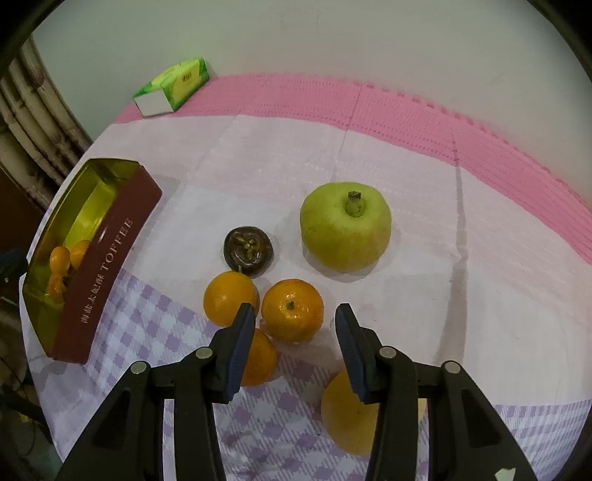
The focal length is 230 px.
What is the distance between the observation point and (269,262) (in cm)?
17.5

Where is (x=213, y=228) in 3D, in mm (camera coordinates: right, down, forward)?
(-74, -21, 198)

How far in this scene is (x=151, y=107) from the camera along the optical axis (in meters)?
0.301

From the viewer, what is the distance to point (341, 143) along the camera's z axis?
23.2 cm

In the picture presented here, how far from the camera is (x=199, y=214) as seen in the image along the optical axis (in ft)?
0.675

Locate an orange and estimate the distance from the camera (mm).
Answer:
(292, 310), 133 mm

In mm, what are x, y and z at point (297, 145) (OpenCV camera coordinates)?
(3, -117, 234)

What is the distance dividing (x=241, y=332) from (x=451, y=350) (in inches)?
6.01

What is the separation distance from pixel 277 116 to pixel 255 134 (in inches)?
1.74

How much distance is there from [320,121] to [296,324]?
240 millimetres

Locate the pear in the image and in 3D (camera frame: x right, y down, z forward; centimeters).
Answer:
(345, 226), at (2.8, -1.4, 12.6)

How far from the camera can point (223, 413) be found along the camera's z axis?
132 millimetres

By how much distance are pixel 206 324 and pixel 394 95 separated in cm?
39.1

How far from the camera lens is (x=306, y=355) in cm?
14.8

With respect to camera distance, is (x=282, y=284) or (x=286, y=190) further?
(x=286, y=190)

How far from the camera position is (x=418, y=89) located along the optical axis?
0.253 m

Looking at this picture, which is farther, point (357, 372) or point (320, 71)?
point (320, 71)

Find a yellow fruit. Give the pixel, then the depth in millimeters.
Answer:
[346,414], 97 millimeters

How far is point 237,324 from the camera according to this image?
9.5 cm

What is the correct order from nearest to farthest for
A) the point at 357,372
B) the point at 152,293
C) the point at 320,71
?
the point at 357,372 → the point at 152,293 → the point at 320,71

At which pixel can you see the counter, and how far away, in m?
[407,178], 0.206 m
